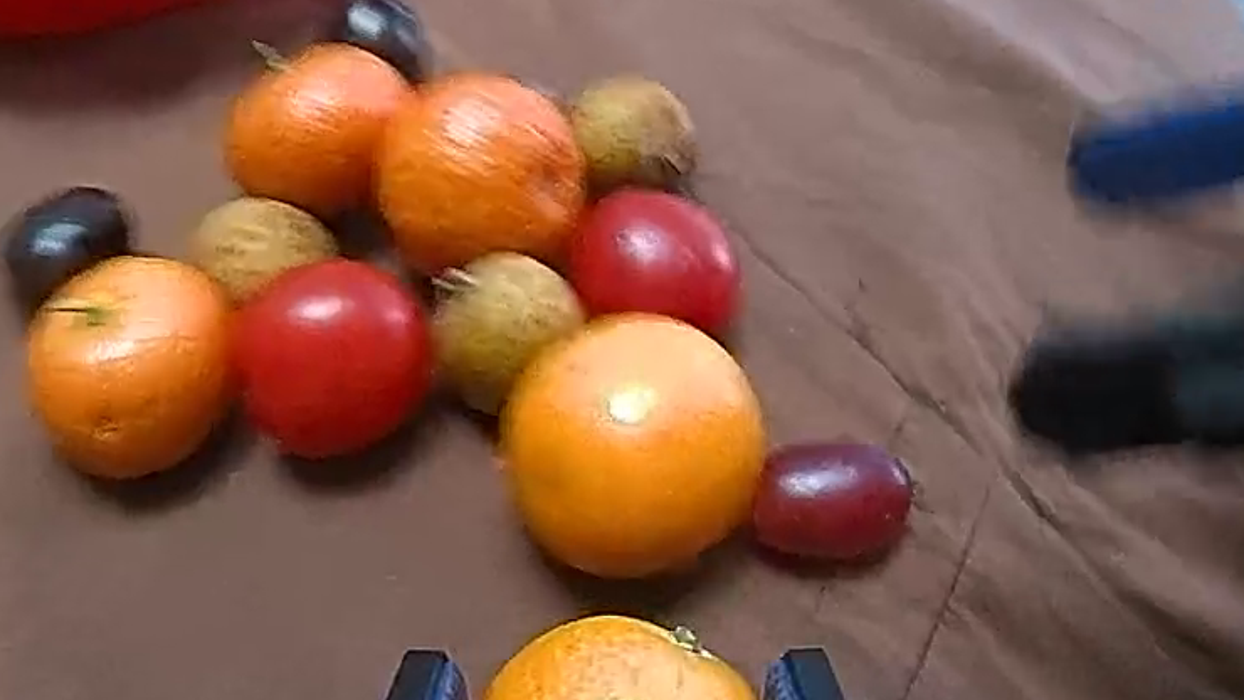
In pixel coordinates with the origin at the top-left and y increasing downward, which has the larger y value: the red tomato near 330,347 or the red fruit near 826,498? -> The red fruit.
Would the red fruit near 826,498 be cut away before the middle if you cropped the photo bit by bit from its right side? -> Yes.
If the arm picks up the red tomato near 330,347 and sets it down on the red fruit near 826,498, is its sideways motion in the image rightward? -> Yes.
